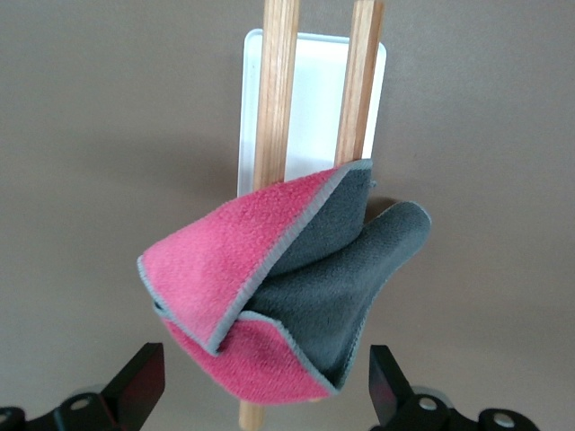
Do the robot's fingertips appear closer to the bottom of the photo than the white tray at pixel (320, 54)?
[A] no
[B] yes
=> [B]
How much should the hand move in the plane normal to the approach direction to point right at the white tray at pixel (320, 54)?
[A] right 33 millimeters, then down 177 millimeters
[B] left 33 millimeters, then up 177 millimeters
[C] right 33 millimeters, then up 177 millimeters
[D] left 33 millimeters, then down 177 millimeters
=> [C]
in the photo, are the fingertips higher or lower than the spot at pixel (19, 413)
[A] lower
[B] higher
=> [B]
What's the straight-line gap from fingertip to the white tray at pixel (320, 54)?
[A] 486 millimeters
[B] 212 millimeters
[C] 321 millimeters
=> [B]
